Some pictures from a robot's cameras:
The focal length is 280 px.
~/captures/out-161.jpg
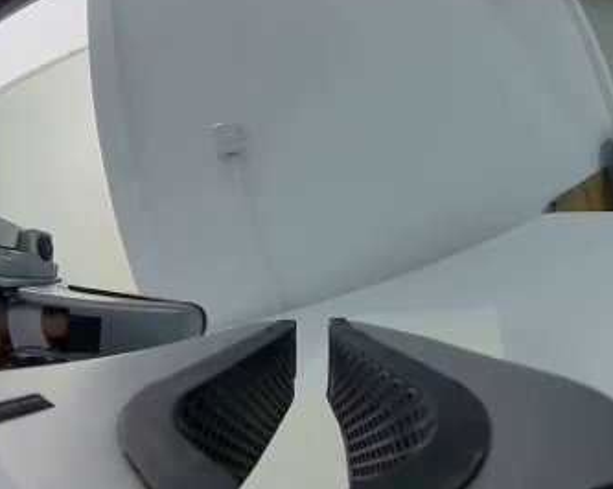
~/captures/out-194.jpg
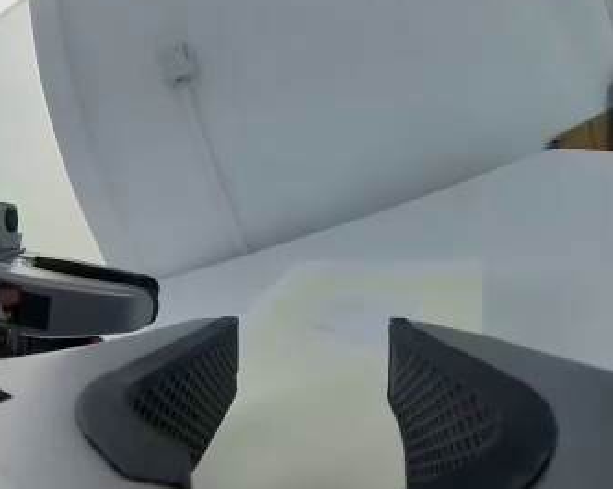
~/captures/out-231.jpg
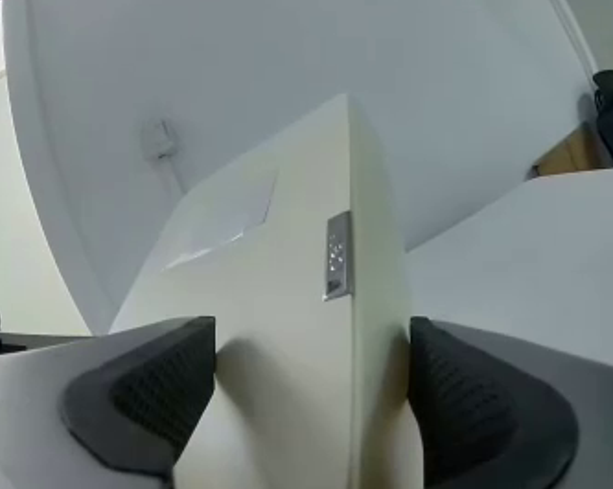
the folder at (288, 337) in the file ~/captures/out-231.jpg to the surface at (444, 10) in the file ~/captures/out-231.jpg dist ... 110.3 centimeters
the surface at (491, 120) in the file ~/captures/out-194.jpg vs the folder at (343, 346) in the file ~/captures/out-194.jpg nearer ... The folder at (343, 346) in the file ~/captures/out-194.jpg
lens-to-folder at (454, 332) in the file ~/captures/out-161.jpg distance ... 34.7 centimeters
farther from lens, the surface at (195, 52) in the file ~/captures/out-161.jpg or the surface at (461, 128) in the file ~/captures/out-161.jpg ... The surface at (461, 128) in the file ~/captures/out-161.jpg
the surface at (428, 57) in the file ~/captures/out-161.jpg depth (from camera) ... 74.4 centimeters
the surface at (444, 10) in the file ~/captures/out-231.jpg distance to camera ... 66.8 centimeters
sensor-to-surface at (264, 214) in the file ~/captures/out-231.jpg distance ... 13.4 centimeters
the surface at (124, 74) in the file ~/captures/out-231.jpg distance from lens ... 53.2 centimeters
